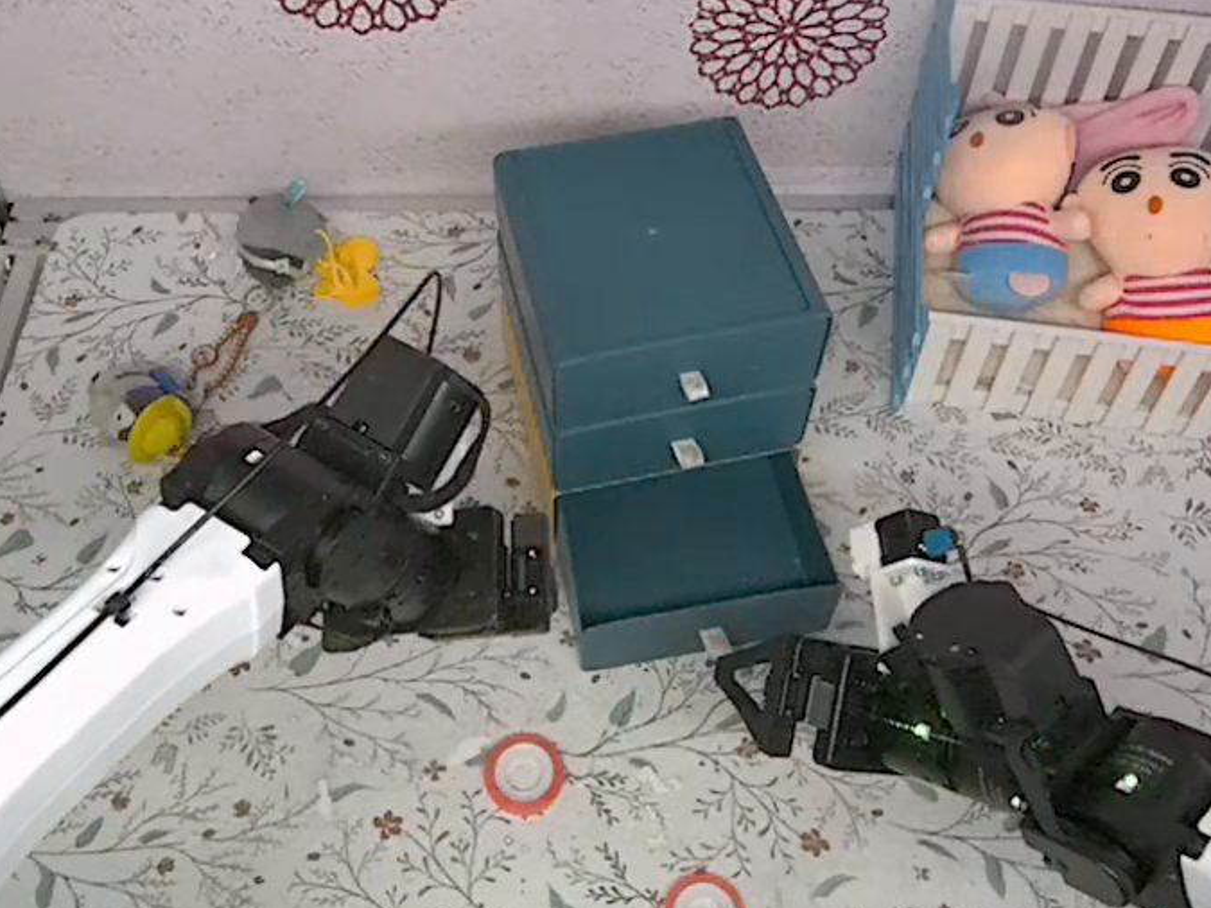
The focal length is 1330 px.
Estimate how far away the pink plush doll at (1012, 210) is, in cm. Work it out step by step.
Real size ≈ 16.6 cm
Edges: (992, 310), (1031, 109)
Apparent size = √((1031 − 992)² + (310 − 109)²) = 205 px
Depth = focal length × real size / apparent size = 1330 × 16.6 / 205 = 107.7 cm
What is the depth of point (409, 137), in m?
1.235
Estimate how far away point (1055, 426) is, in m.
1.088
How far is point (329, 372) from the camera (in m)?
1.123
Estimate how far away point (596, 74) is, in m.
1.182
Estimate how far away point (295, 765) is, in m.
0.910
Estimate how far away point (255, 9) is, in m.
1.121
